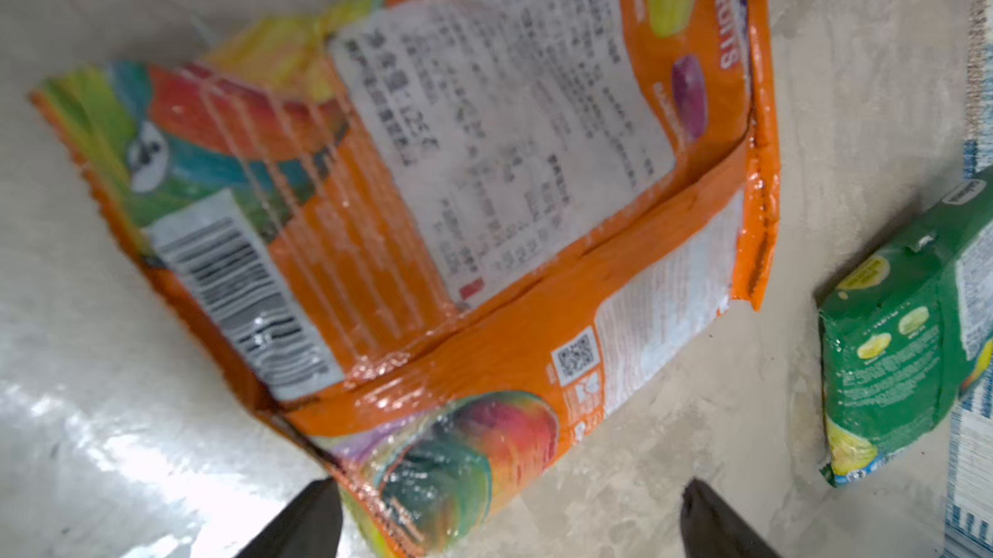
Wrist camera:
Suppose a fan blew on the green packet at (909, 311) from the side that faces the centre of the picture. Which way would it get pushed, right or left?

right

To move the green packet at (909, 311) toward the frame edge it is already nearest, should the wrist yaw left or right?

left

